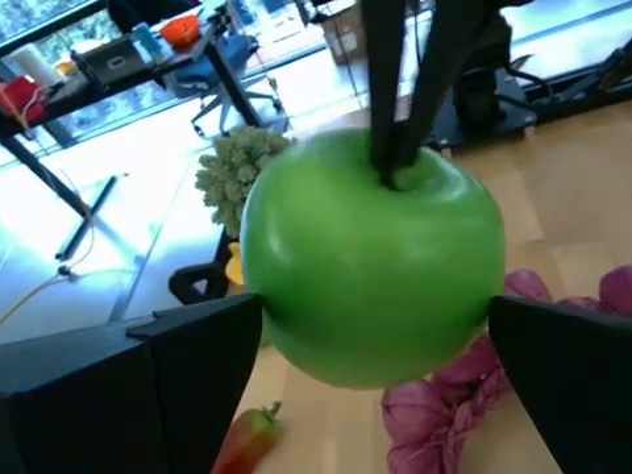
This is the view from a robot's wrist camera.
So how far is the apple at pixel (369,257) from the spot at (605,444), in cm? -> It comes to 5.7 cm.
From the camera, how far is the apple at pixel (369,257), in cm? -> Roughly 10.0 cm from the viewpoint.
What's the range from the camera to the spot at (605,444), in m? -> Depth: 0.071 m.
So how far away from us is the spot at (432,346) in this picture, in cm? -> Around 10.7 cm.
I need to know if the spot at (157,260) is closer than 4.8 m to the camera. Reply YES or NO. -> YES.
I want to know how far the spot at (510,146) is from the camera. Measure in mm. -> About 550 mm from the camera.
